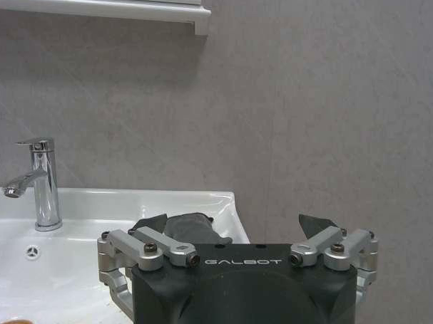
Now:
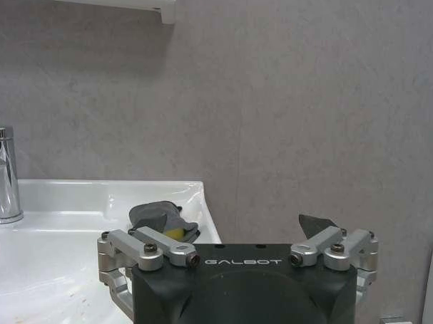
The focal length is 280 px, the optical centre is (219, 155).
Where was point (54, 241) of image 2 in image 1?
[91, 250]
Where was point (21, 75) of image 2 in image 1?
[61, 89]
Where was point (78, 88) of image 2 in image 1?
[114, 100]
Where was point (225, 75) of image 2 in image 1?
[257, 86]
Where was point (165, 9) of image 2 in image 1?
[199, 22]
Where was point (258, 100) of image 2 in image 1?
[290, 110]
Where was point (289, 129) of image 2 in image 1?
[322, 139]
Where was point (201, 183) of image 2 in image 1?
[232, 194]
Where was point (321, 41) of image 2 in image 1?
[356, 49]
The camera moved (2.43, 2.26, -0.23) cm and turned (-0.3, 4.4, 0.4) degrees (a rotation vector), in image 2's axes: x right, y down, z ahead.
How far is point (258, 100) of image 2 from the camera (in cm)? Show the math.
In image 1: (290, 110)
Lens distortion: small
With the camera's turn undone = (290, 110) rotated by (0.3, -4.4, -0.4) degrees = (267, 109)
Shift in x = 267 - 258 = 9 px, too small to triangulate
Estimated depth ≈ 69.1 cm
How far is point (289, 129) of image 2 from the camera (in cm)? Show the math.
In image 1: (322, 139)
Lens distortion: small
With the camera's turn undone = (322, 139) rotated by (0.3, -4.4, -0.4) degrees = (298, 137)
Shift in x = 298 - 289 = 9 px, too small to triangulate
Estimated depth ≈ 71.4 cm
